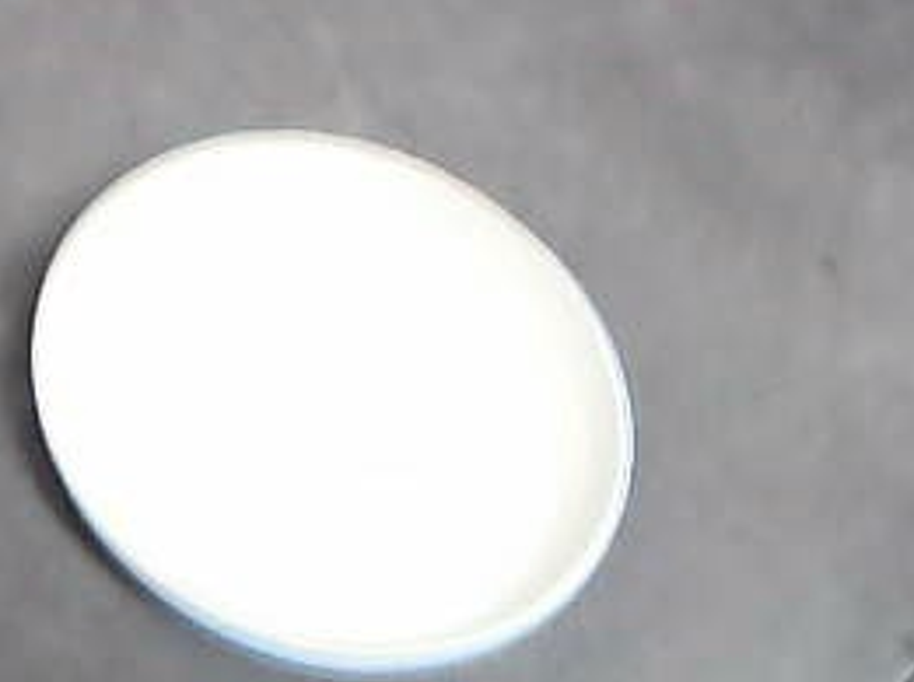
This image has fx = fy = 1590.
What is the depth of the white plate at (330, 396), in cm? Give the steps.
Physical span ≈ 20.7 cm
Opposite edges: (52, 263), (607, 540)
Span in the image = √((607 - 52)² + (540 - 263)²) = 620 px
Distance from the camera = focal length × physical span / span in the image = 1590 × 20.7 / 620 = 53.1 cm
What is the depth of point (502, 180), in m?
0.621
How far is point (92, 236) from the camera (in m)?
0.536
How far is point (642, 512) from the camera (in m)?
0.569
